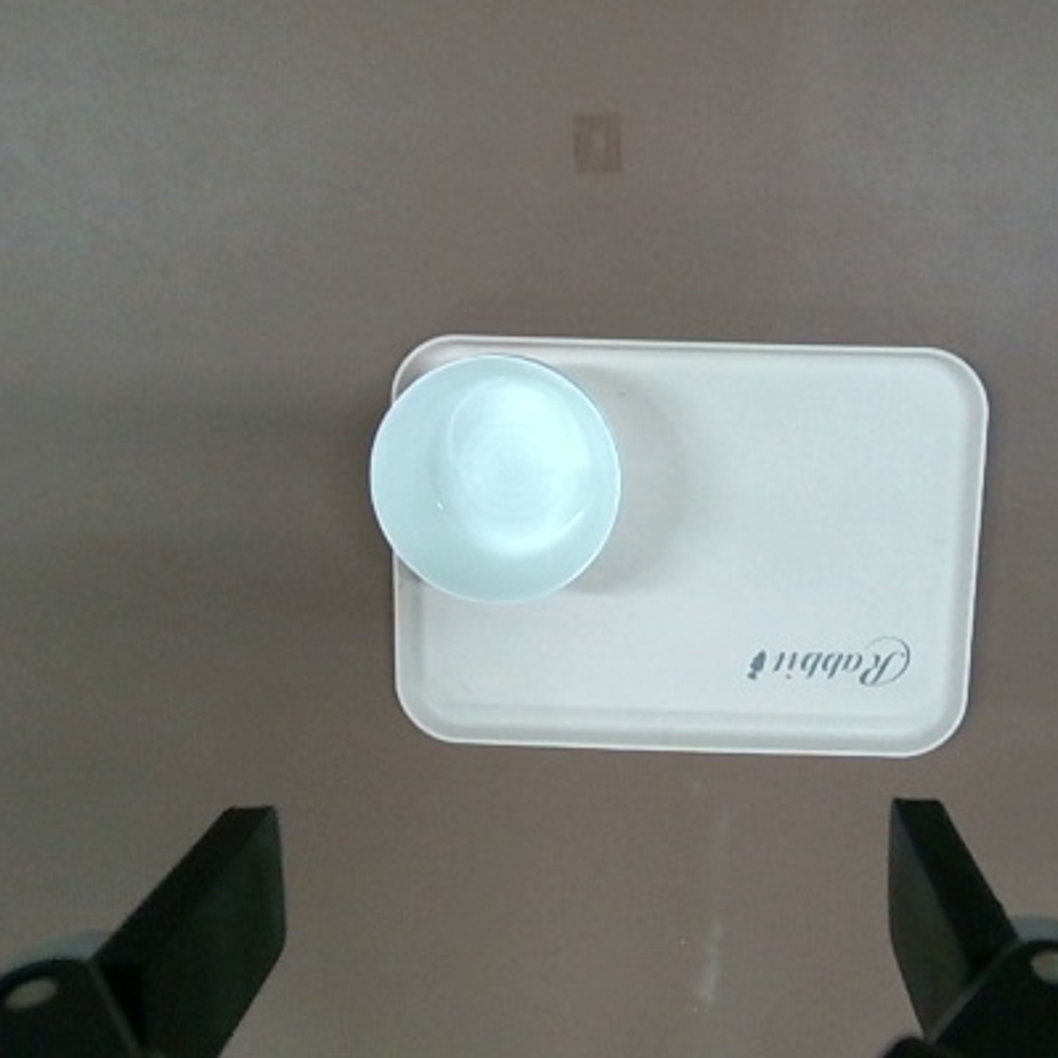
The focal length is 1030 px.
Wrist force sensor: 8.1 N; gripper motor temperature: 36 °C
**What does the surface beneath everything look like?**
It is a plain, brownish surface with a few faint marks.

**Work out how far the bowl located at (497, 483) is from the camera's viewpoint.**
53.0 cm.

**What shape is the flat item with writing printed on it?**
It is a rectangle with rounded corners.

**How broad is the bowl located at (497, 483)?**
11.9 cm.

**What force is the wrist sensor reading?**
The wrist force sensor reads 8.1 N.

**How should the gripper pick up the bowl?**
Grip the rim gently, keeping it level.

